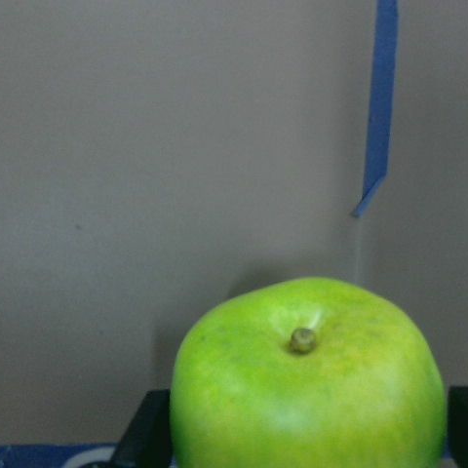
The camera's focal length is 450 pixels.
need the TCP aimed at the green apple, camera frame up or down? up
